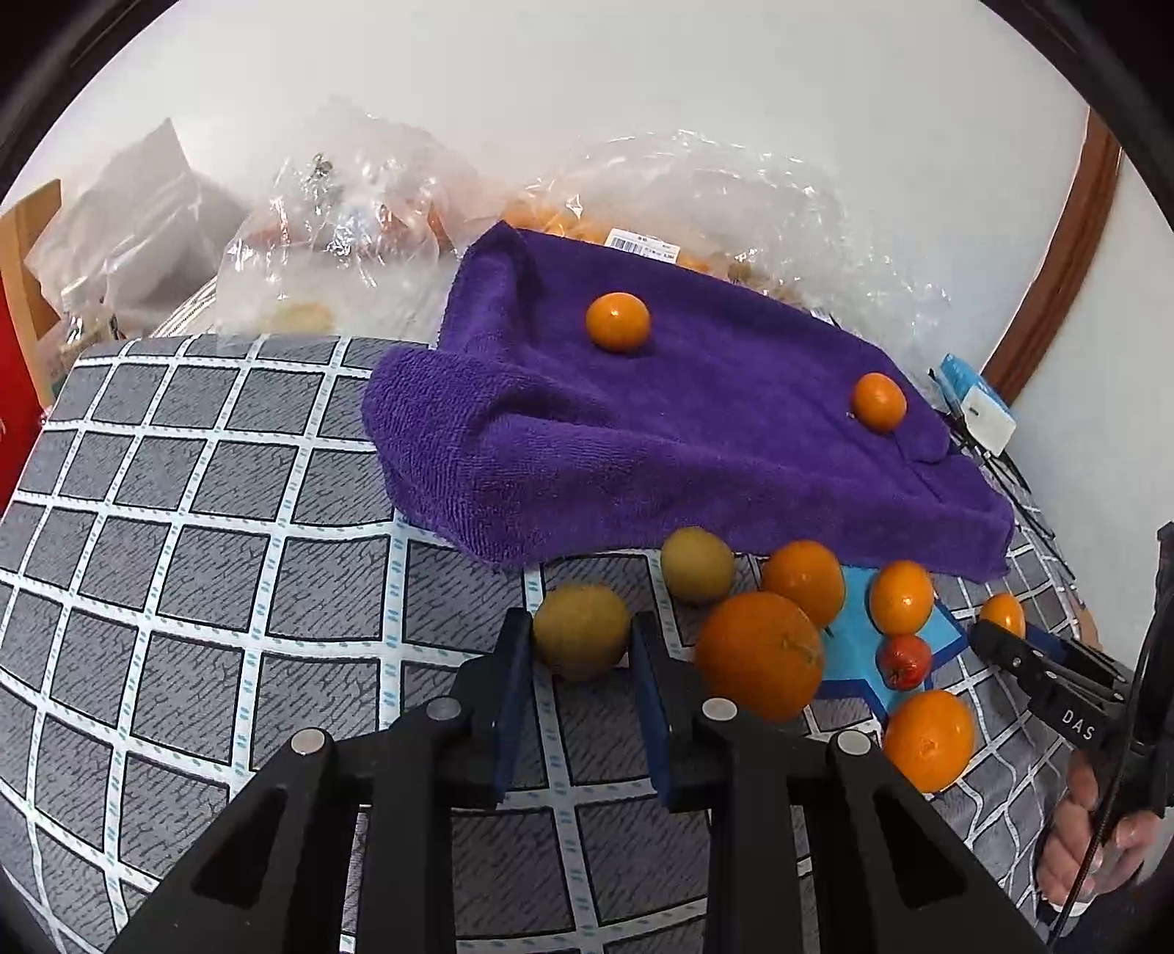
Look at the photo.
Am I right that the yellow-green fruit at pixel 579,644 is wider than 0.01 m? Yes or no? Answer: Yes.
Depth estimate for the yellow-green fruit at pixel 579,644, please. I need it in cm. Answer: The camera is 11 cm from the yellow-green fruit at pixel 579,644.
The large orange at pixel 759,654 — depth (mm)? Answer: Somewhere near 107 mm.
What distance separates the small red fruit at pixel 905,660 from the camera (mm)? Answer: Its depth is about 132 mm.
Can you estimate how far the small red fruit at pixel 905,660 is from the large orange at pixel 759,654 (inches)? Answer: Around 3 in, point to point.
